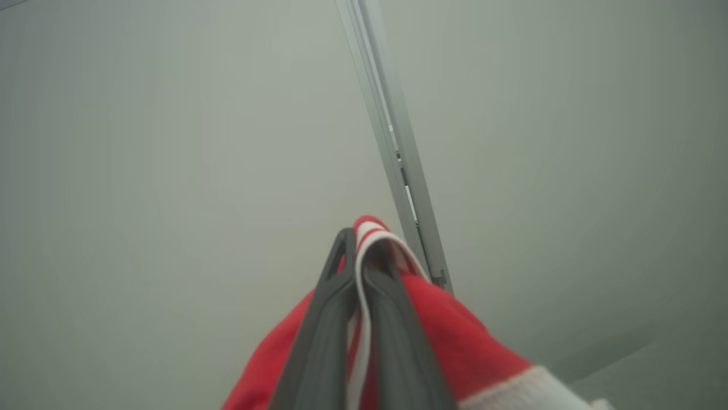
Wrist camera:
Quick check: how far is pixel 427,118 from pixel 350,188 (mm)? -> 208
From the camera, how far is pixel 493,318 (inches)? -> 24.7
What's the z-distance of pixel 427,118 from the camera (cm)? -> 55.8
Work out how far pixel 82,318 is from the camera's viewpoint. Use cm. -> 50.6
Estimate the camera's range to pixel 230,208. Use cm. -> 52.2
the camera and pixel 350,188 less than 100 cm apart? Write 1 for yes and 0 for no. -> 1
